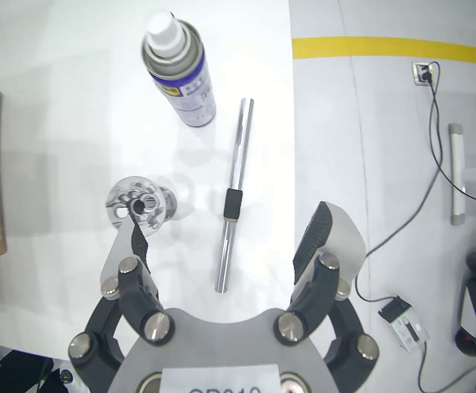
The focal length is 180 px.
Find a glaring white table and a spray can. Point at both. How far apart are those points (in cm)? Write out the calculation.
Glaring white table: at (67, 111), depth ≈ 21.9 cm
Spray can: at (182, 74), depth ≈ 12.4 cm
Difference across the image ≈ 18.2 cm
Depth difference = 21.9 - 12.4 = 9.5 cm
Distance = sqrt(difference across the image^2 + depth difference^2) = sqrt(18.2^2 + 9.5^2) = 20.5 cm
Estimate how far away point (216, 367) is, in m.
0.054
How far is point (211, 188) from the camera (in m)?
0.222
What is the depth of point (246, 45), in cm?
21.1
